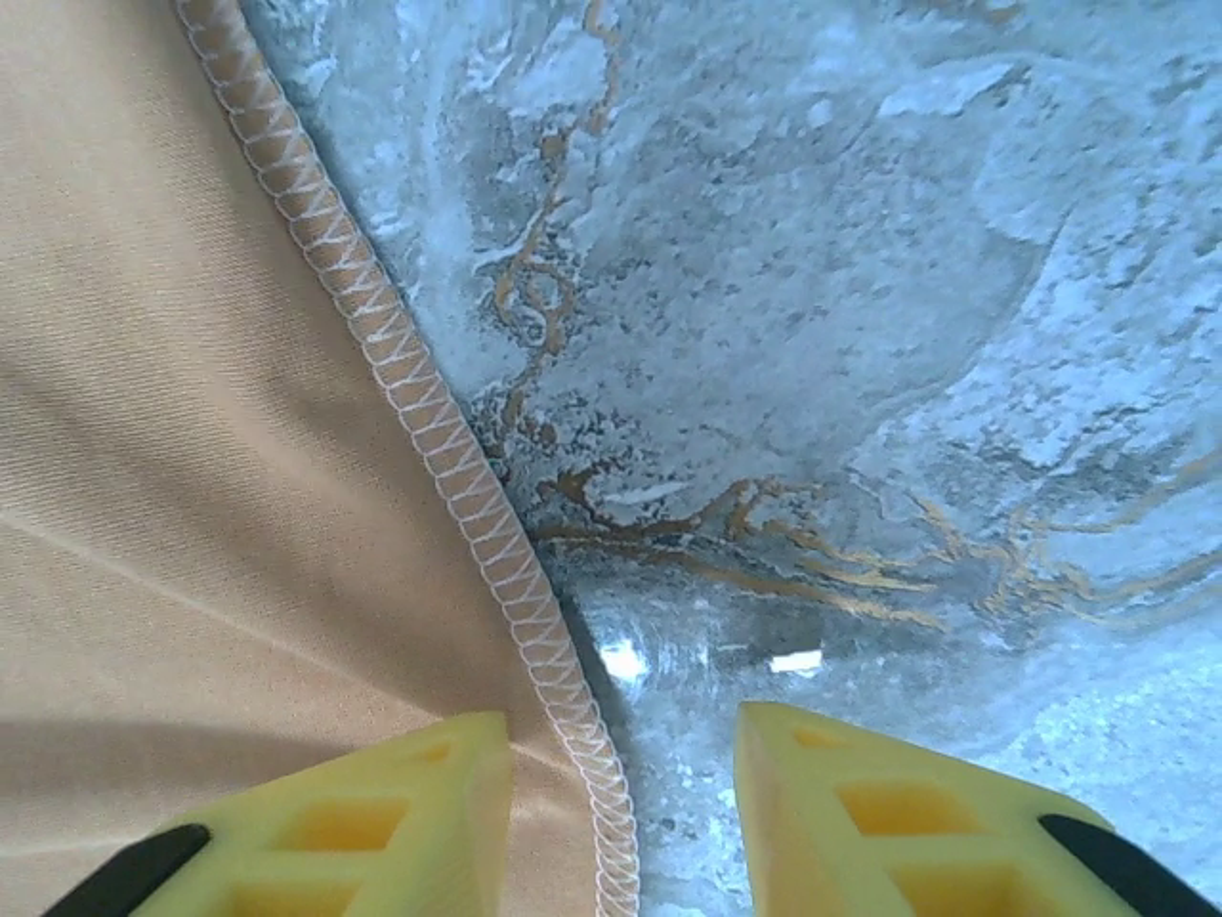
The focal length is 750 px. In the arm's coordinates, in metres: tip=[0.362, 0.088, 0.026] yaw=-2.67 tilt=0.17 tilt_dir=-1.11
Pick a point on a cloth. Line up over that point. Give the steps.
Cloth: pixel (270, 568)
Spot straight below the gripper: (620, 686)
Offset right in the picture ~ -0.044 m
Offset up in the picture ~ 0.021 m
Picture right, in the arm's axes = (cos(yaw), sin(yaw)) = (cos(-2.67), sin(-2.67)) = (-0.891, -0.454)
Picture up, in the arm's axes = (-sin(yaw), cos(yaw)) = (0.454, -0.891)
Move = offset right * picture right + offset up * picture up = -0.044 * (-0.891, -0.454) + 0.021 * (0.454, -0.891) = (0.049, 0.001) m
New position = tip + move = (0.362, 0.088) + (0.049, 0.001) = (0.411, 0.089) m
Distance to move = sqrt(0.049**2 + 0.001**2) = 0.049 m
Lined up to begin with (within 0.02 m)? 0.049 >= 0.02, so no
